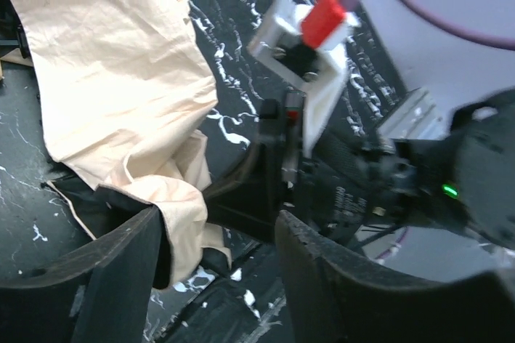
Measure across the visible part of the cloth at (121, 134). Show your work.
True size: about 12.5 cm
Edges: (48, 152), (205, 115)
Size in the image = sqrt((205 - 48)^2 + (152 - 115)^2) = 161 px
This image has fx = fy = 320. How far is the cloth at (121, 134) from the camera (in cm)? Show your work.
Depth = focal length * true size / size in the image = 320 * 12.5 / 161 = 24.8 cm
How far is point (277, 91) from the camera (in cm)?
40.5
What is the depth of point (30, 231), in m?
0.25
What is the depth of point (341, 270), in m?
0.07
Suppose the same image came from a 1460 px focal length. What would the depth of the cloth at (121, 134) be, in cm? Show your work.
Depth = focal length * true size / size in the image = 1460 * 12.5 / 161 = 113.4 cm
